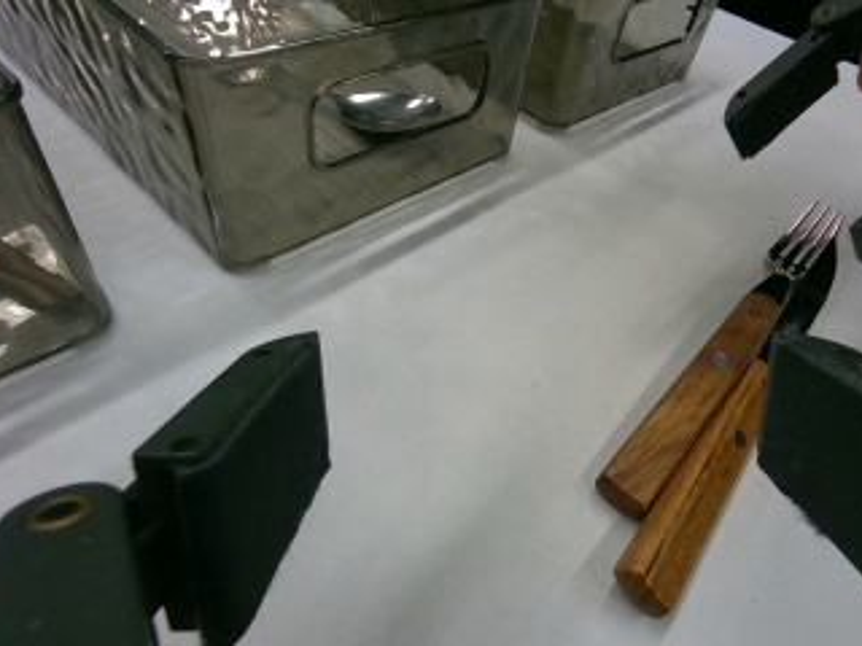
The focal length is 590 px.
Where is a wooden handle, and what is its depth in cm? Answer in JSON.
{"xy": [655, 569], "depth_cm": 14.1}
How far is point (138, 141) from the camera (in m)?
0.20
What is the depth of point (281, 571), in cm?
14.2
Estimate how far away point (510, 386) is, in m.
0.19
